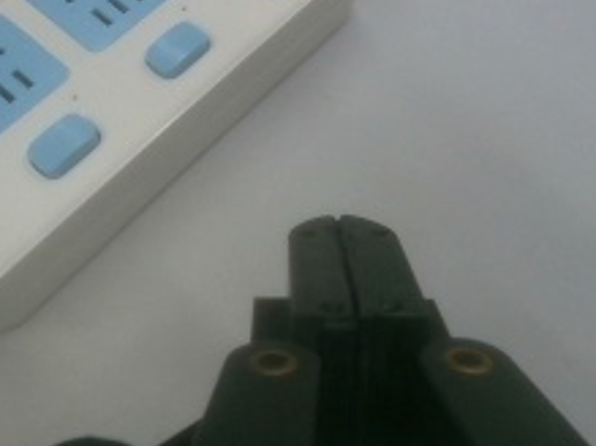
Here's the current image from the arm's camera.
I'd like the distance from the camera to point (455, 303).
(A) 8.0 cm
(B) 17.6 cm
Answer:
(B) 17.6 cm
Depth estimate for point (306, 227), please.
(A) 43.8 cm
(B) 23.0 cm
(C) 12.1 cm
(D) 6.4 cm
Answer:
(C) 12.1 cm
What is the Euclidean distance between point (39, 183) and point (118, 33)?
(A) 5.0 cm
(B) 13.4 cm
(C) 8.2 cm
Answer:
(A) 5.0 cm
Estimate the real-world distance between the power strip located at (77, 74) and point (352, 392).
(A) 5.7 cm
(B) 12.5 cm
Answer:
(B) 12.5 cm
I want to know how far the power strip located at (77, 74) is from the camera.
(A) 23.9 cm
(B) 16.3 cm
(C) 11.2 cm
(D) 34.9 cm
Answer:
(B) 16.3 cm
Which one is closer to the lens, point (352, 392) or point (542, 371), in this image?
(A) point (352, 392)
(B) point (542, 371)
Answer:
(A) point (352, 392)
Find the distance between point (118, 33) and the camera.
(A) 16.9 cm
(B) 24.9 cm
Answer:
(A) 16.9 cm
